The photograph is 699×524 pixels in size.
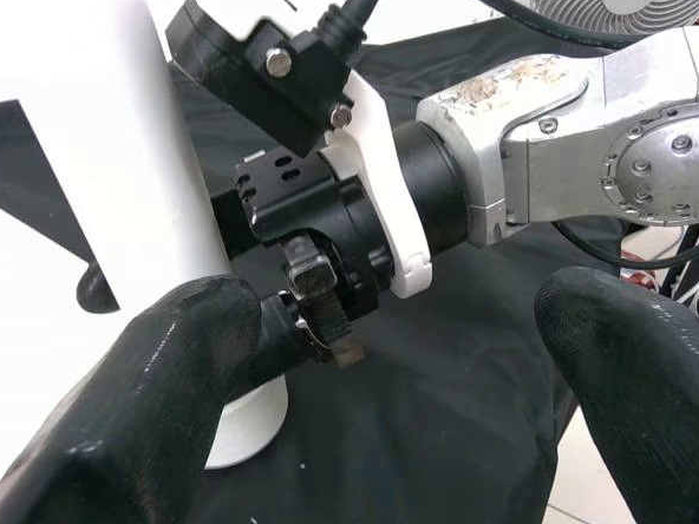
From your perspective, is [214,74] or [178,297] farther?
[214,74]

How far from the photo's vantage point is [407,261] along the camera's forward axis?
0.150 m

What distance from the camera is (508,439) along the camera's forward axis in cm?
20.5

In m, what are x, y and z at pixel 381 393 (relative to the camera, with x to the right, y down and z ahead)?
(0.015, 0.061, 0.225)

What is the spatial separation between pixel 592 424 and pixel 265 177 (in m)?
0.111

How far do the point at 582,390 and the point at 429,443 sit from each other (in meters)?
0.129

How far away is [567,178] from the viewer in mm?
157

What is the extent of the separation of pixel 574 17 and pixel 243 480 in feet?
1.676

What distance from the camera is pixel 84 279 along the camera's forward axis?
0.164m

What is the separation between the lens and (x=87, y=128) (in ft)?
0.395

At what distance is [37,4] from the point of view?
11.0 centimetres

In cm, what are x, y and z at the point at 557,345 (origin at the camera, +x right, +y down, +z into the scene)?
(4.2, 1.7, 9.7)

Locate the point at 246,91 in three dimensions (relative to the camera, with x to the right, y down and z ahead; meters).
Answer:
(-0.025, -0.042, 0.118)

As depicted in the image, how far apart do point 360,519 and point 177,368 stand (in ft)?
0.469

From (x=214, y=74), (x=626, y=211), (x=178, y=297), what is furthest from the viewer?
(x=626, y=211)

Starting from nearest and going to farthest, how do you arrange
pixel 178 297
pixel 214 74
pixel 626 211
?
pixel 178 297 < pixel 214 74 < pixel 626 211

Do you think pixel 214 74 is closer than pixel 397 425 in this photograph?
Yes

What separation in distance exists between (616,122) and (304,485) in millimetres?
173

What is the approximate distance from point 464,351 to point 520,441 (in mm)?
51

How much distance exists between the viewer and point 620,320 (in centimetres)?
7.7

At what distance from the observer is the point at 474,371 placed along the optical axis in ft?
0.765

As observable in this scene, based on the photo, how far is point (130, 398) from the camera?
0.200 ft
